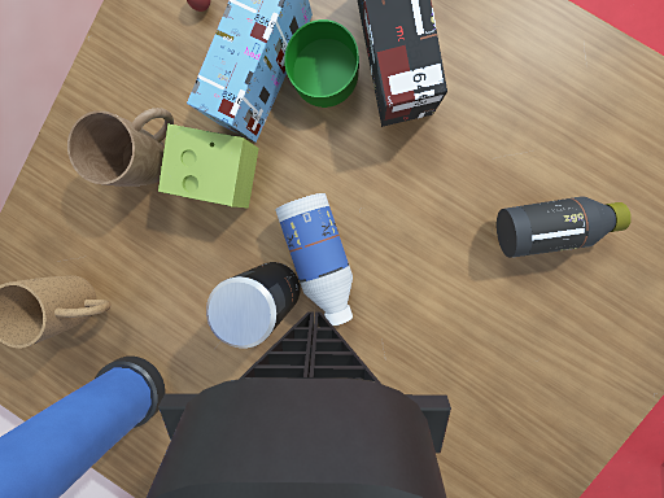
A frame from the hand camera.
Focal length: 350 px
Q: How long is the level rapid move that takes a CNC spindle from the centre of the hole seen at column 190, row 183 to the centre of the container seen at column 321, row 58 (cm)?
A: 19.3
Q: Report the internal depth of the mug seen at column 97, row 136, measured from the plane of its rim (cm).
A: 7.2
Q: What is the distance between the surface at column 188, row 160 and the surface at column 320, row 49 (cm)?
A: 19.7
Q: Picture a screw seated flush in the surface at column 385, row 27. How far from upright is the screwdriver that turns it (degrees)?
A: 0
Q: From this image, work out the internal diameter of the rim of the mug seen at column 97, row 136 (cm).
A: 7.0
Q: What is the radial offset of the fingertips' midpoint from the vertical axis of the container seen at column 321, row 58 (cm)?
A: 22.0
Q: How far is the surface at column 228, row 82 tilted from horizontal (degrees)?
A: 0
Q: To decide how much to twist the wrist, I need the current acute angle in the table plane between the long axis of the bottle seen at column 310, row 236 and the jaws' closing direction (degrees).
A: 71
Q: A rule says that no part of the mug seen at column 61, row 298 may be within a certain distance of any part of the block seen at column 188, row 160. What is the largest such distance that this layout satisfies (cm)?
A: 15.3
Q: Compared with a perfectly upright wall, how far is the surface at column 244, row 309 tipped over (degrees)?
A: 90
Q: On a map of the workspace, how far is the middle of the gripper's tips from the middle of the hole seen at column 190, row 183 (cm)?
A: 18.7
